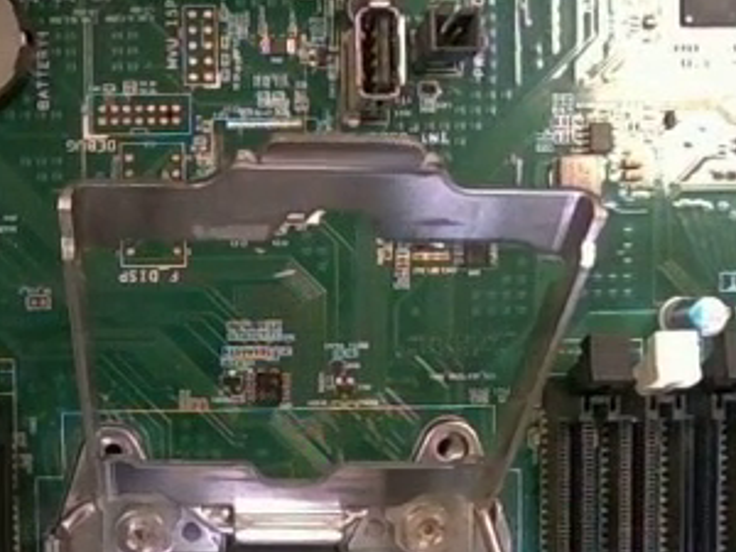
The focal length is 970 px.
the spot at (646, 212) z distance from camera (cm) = 17.2
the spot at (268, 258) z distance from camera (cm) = 16.1
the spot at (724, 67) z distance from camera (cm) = 17.7
